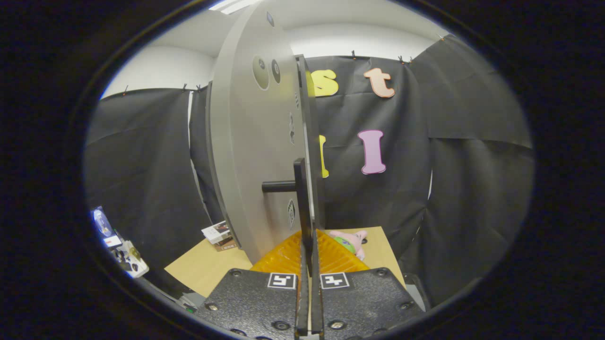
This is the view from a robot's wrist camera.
- Along the viewing direction, how far away is the light wooden tabletop located at (208, 267)?
A: 55.3 centimeters B: 30.7 centimeters
- A
- So which is further, pixel (436, 177) or pixel (217, 83)?
A: pixel (217, 83) B: pixel (436, 177)
- B
- In this picture, how far from the camera is pixel (370, 273)?
A: 2.4 centimeters B: 6.3 centimeters C: 3.8 centimeters
- B
- Could you tell me how far apart the light wooden tabletop located at (208, 267) and pixel (436, 177) really are?
A: 253.3 centimeters B: 156.0 centimeters C: 667.6 centimeters D: 411.2 centimeters
- B
